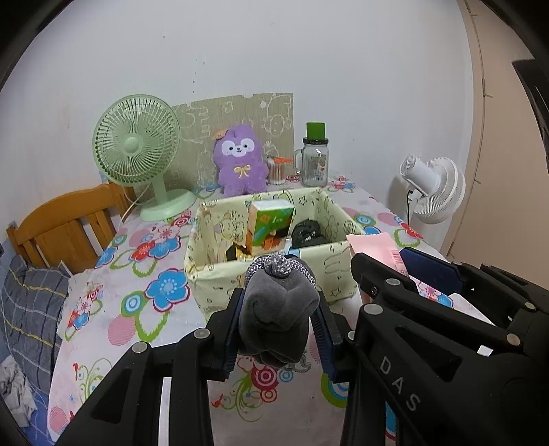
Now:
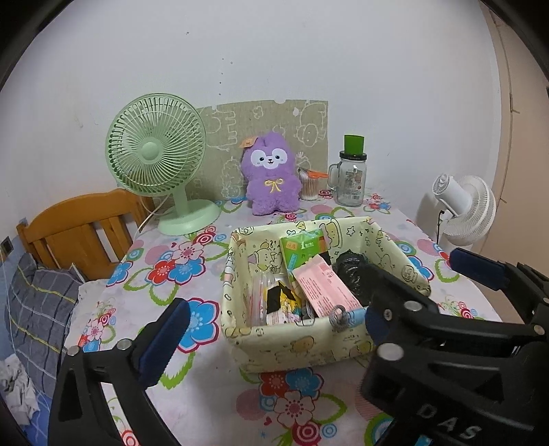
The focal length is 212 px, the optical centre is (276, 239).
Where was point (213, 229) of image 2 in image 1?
[189, 213]
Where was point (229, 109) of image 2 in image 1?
[202, 105]
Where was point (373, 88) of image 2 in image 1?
[337, 79]
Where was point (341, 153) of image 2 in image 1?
[304, 139]
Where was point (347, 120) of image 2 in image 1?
[312, 110]
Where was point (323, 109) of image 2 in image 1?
[289, 101]
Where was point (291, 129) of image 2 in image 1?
[259, 120]
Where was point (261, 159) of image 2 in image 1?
[231, 148]
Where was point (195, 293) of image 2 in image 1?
[171, 264]
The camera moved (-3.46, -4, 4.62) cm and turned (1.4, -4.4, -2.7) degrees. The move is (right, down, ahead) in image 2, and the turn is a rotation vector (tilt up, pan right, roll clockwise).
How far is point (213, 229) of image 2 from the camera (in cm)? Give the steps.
Same point in image 1: (189, 213)
Lens distortion: too large to triangulate
Depth ≈ 47.7 cm
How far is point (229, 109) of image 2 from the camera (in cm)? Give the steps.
Same point in image 1: (202, 105)
Lens distortion: too large to triangulate
Depth ≈ 48.8 cm
